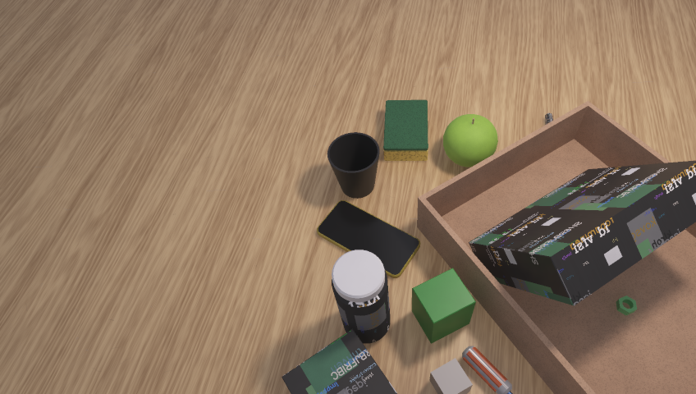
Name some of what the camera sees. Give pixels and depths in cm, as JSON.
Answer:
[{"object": "nut", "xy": [628, 301], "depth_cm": 60.3}, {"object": "block", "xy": [442, 305], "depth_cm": 55.7}, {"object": "sponge", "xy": [405, 130], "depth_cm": 76.6}, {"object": "cup", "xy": [354, 158], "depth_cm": 74.7}]

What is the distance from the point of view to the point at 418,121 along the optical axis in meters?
0.78

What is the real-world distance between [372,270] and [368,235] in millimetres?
183

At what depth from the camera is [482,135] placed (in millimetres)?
698

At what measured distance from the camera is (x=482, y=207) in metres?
0.71

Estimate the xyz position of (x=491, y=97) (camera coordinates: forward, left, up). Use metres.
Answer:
(0.833, -0.245, 0.170)

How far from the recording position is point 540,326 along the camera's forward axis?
60.2 centimetres

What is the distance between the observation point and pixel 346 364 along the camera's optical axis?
53.5 cm

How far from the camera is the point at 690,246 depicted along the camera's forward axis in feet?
2.10

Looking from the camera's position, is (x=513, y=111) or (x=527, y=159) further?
(x=513, y=111)

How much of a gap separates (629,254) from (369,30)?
656 millimetres

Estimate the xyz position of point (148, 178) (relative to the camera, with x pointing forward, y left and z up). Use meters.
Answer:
(0.805, 0.329, 0.030)

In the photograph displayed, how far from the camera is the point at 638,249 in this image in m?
0.50

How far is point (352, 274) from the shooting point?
51.1 centimetres

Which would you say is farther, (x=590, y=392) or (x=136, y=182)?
(x=136, y=182)

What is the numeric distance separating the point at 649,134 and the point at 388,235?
17.41 inches

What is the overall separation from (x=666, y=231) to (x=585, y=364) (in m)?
0.18

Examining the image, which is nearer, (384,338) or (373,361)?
(373,361)
